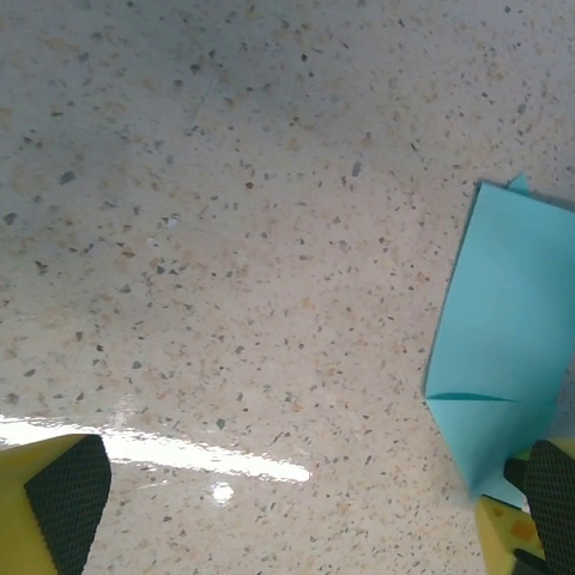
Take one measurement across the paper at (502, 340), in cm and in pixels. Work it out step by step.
True span ≈ 13.5 cm
Opposite edges: (457, 463), (552, 205)
Apparent span = sqrt((552 - 457)^2 + (463 - 205)^2) = 275 px
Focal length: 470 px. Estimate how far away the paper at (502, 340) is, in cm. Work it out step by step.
Depth = focal length * true span / apparent span = 470 * 13.5 / 275 = 23.1 cm
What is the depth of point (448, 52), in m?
0.176
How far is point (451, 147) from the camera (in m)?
0.187
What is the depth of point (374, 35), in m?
0.162
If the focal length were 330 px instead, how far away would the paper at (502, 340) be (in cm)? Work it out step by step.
Depth = focal length * true span / apparent span = 330 * 13.5 / 275 = 16.2 cm
